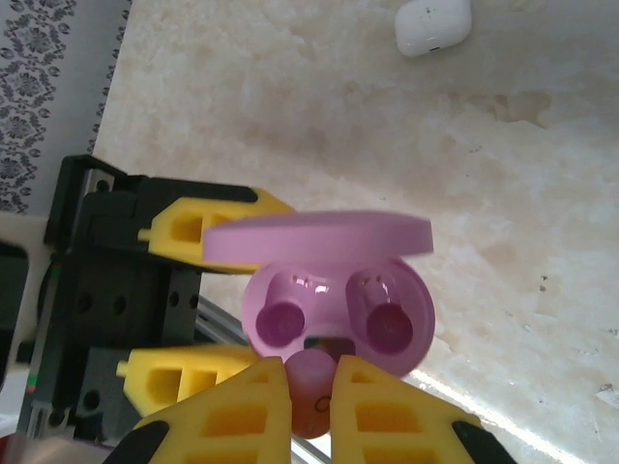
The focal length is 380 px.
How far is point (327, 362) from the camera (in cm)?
8.5
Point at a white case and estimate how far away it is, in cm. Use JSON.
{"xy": [431, 24], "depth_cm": 30.2}
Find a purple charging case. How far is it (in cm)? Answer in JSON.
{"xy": [338, 309], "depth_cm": 11.1}
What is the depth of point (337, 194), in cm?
36.1
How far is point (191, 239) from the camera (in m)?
0.130
